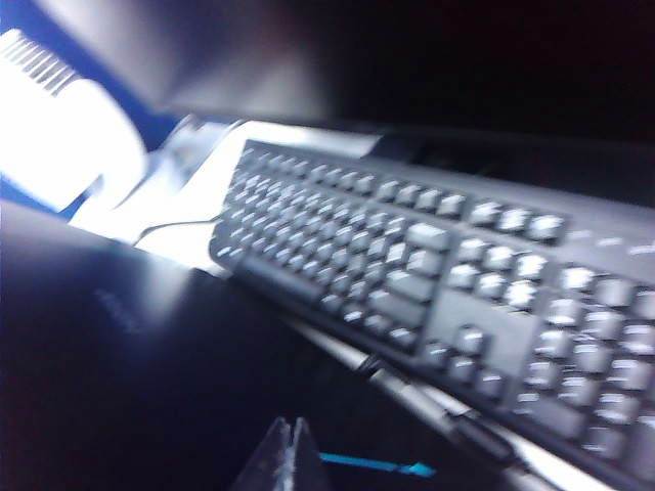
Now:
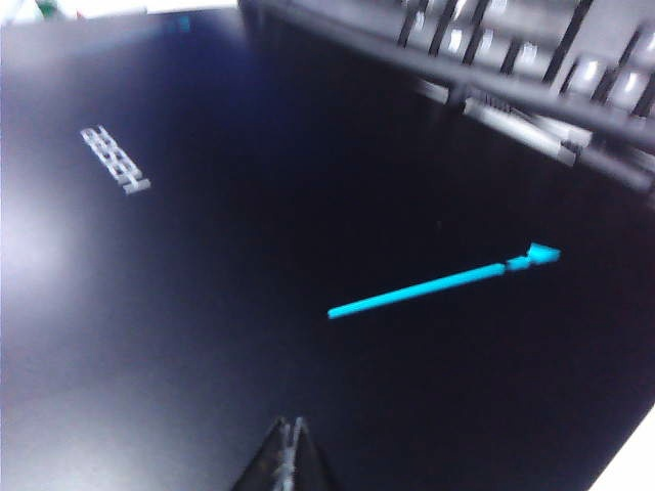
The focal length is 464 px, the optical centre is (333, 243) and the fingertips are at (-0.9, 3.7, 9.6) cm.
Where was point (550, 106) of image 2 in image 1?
[412, 368]
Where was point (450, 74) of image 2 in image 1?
[348, 336]
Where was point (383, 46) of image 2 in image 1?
[303, 309]
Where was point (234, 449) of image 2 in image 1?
out of view
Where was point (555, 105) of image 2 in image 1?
[416, 368]
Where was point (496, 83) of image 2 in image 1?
[378, 346]
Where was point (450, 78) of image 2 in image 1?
[347, 337]
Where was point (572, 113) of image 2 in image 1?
[428, 376]
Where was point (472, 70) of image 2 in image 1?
[361, 335]
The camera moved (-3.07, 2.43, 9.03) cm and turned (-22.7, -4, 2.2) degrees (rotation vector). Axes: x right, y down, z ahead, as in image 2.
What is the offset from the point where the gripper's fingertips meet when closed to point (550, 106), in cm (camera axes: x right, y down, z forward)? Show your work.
Same point in image 1: (412, 368)
Lens distortion: small
Without the rotation = (412, 368) rotated by (22.7, 4, -2.2) degrees = (445, 178)
Shift in x = 445 − 550 = -105 px
Pixels from centre = 445 − 333 = 112 px
Depth = (focal length × move right − pixels from centre × move ahead) ÷ shift = (464 × (-3.07) − 112 × 9.03) ÷ (-105) = (-1424.48 − 1011.36) ÷ (-105) = -2435.84 ÷ (-105) = 23.2 cm
Right of the camera = (x − centre x) × depth ÷ focal length = (550 − 333) × 23.2 ÷ 464 = 10.8 cm
Down from the camera = (y − centre y) × depth ÷ focal length = (106 − 243) × 23.2 ÷ 464 = -6.9 cm
From the fingertips = (right, down, depth) − fingertips = (10.8, -6.9, 23.2) − (-0.9, 3.7, 9.6) = (11.7, -10.6, 13.6) cm
Between the fingers? no
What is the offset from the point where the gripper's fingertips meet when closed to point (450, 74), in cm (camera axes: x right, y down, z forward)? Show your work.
Same point in image 1: (348, 336)
Lens distortion: small
Without the rotation = (348, 336) rotated by (22.7, 4, -2.2) degrees = (381, 148)
Shift in y = 148 − 74 = 74 px
Pixels from centre = 148 − 243 = -95 px
Depth = (focal length × move down − pixels from centre × move ahead) ÷ shift = (464 × 2.43 − (-95) × 9.03) ÷ 74 = (1127.52 − (-857.85)) ÷ 74 = 1985.37 ÷ 74 = 26.8 cm
Right of the camera = (x − centre x) × depth ÷ focal length = (450 − 333) × 26.8 ÷ 464 = 6.8 cm
Down from the camera = (y − centre y) × depth ÷ focal length = (74 − 243) × 26.8 ÷ 464 = -9.8 cm
From the fingertips = (right, down, depth) − fingertips = (6.8, -9.8, 26.8) − (-0.9, 3.7, 9.6) = (7.7, -13.5, 17.2) cm
Between the fingers? no
